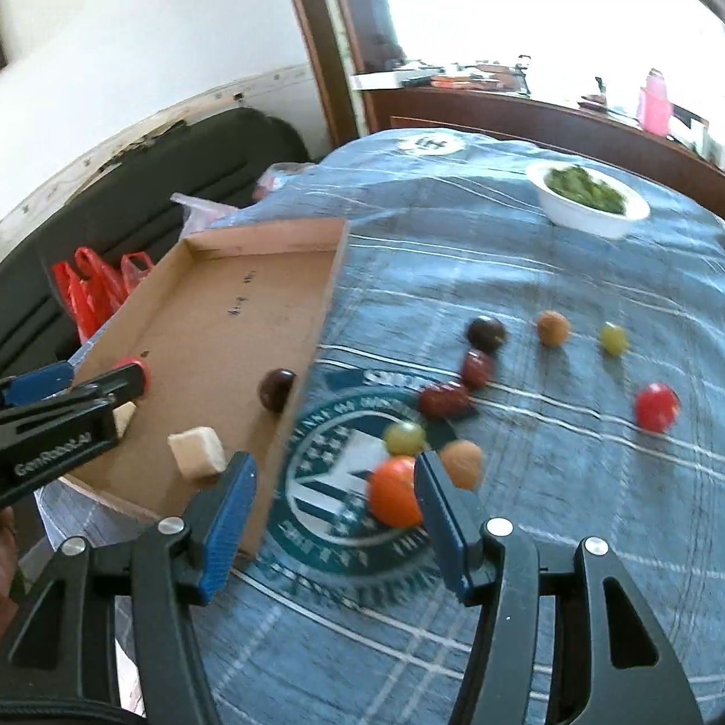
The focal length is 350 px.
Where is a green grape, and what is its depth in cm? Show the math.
Position in the image: (404, 439)
Edge pixels: (382, 438), (425, 438)
Apparent size = 425 - 382 = 43 px
Real size ≈ 2.3 cm
Depth = focal length · real size / apparent size = 350 · 2.3 / 43 = 18.7 cm
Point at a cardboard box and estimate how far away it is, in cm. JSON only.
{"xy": [231, 307], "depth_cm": 30.3}
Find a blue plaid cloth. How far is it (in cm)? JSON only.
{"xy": [451, 238], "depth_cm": 31.3}
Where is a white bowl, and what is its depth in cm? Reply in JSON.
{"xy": [561, 210], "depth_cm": 26.7}
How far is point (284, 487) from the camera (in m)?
0.19
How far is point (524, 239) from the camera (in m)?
0.29
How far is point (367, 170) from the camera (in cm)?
46.8
